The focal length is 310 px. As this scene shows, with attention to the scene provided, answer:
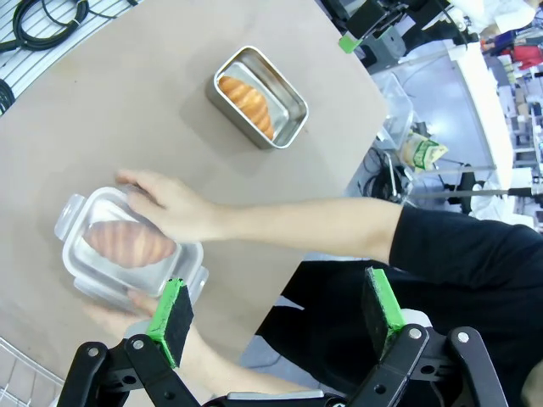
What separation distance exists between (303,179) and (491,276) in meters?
0.41

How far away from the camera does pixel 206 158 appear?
20.48 inches

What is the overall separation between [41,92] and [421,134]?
258.9cm

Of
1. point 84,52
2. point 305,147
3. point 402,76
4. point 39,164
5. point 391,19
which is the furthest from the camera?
point 402,76

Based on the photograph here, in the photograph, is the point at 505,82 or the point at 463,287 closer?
the point at 463,287

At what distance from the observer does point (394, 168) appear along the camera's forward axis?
7.285ft

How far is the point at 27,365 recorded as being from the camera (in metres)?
0.33

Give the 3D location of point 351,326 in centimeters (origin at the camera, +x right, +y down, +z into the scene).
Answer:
(15.6, 22.5, 56.2)

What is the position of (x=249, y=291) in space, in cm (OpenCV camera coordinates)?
(-4.1, 15.2, 56.7)

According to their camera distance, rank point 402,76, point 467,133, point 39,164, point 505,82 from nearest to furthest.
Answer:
point 39,164, point 402,76, point 467,133, point 505,82

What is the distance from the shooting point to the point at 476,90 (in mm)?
1441

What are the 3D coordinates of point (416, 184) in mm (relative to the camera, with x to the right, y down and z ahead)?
(1292, -233, 2555)

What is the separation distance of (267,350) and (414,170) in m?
1.60

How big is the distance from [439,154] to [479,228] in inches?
77.16

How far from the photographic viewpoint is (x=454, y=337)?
0.272 feet

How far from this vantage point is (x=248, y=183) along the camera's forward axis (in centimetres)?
56.7

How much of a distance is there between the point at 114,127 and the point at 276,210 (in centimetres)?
28.5

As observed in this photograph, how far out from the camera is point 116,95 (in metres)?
0.43

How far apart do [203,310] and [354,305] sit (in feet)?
0.96

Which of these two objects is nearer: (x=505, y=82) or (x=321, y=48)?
(x=321, y=48)

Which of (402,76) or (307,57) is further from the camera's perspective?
(402,76)

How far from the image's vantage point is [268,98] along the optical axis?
58.2cm

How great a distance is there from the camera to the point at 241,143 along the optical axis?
558 millimetres
